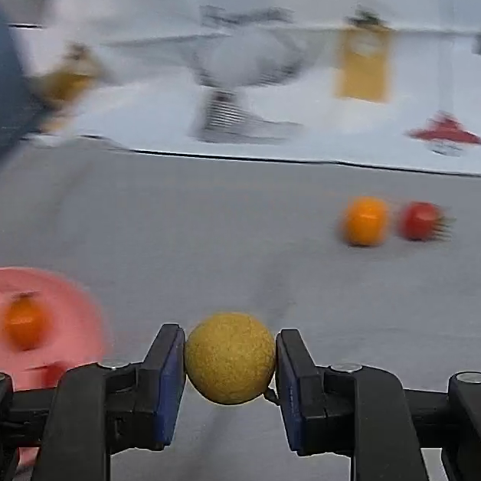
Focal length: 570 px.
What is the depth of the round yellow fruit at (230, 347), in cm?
14.1
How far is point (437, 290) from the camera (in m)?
0.399
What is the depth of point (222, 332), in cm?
13.5
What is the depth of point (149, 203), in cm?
53.8
